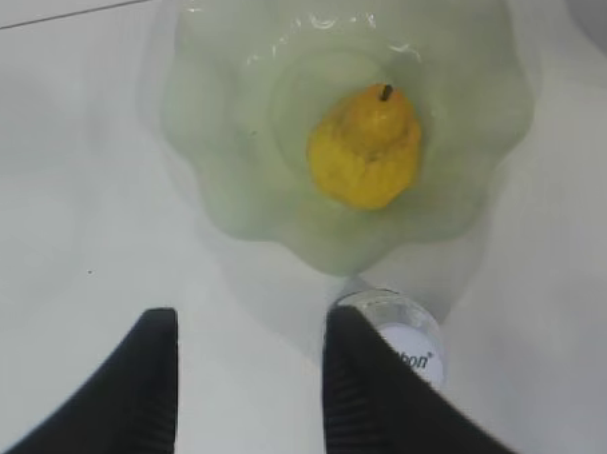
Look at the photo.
Measured along the approach axis, the fingertips are short of the pear @ x=364, y=148 by 0.250 meters.
The side-to-side move that centers the gripper on the bottle cap @ x=408, y=339 is 0.060 meters right.
In the pointing direction, the distance still to close between the jaws and the plate @ x=209, y=99 is 0.317 meters.
